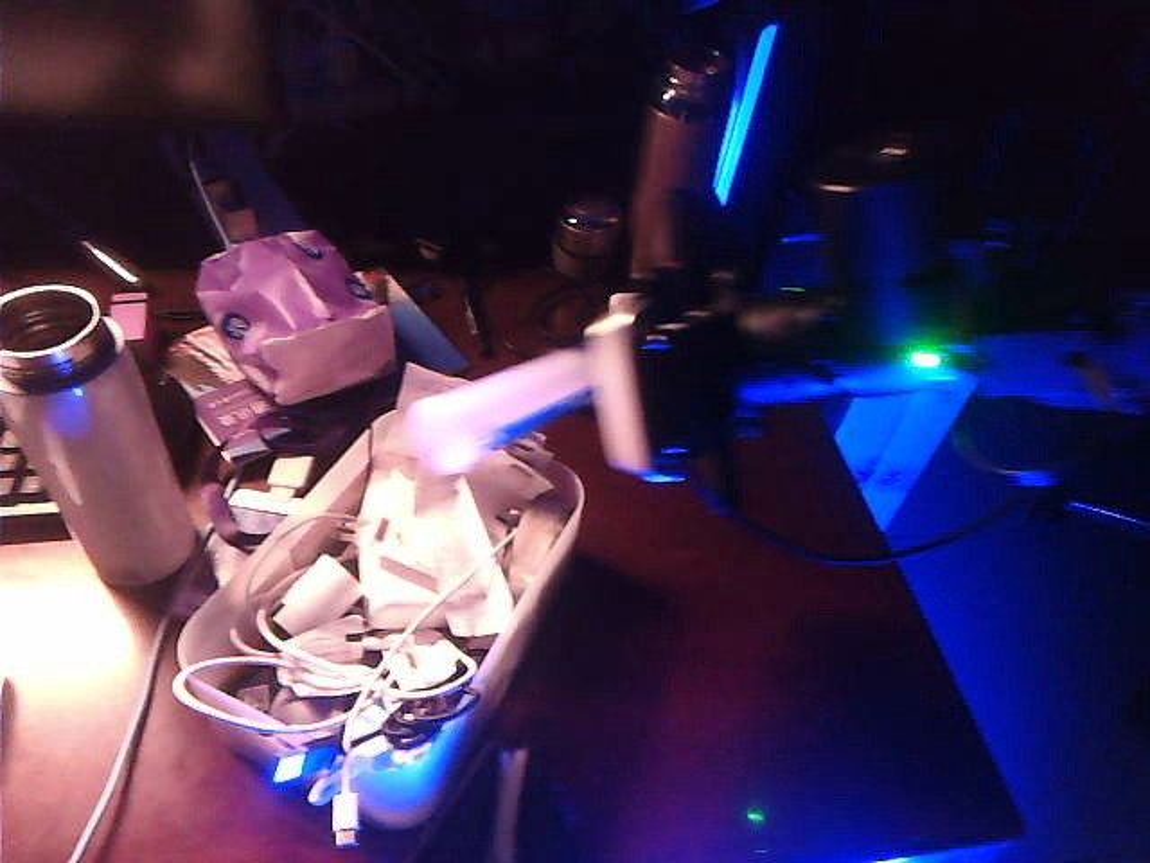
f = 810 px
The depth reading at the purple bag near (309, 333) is 59.2cm.
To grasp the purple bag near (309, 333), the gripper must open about 11.5cm.
